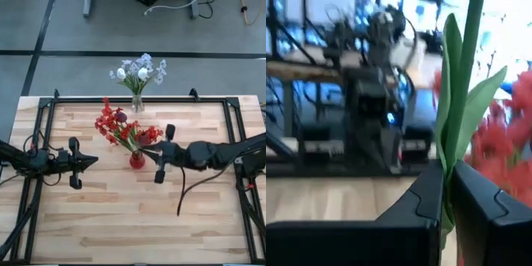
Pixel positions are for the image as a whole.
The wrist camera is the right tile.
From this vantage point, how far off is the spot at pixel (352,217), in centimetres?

48.1 centimetres

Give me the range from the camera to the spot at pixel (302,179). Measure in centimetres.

56.8 centimetres

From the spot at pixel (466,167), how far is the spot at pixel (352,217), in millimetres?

432 millimetres

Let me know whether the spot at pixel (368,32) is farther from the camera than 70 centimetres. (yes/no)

No

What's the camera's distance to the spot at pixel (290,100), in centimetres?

155.9 centimetres

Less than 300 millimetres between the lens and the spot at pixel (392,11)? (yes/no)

No

